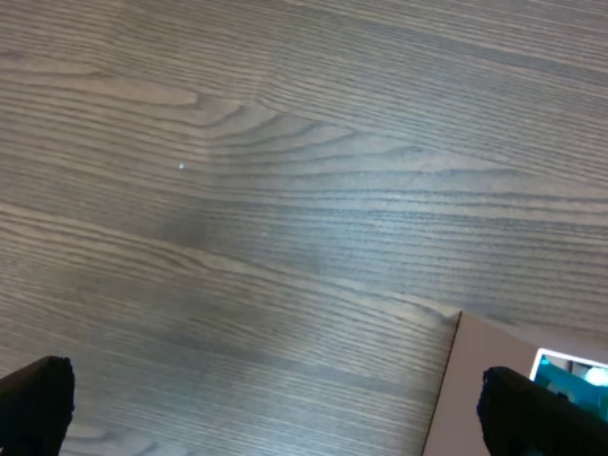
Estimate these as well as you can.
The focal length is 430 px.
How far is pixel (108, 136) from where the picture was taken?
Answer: approx. 0.333 meters
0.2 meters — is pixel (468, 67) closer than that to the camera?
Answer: no
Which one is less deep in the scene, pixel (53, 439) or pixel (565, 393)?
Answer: pixel (53, 439)
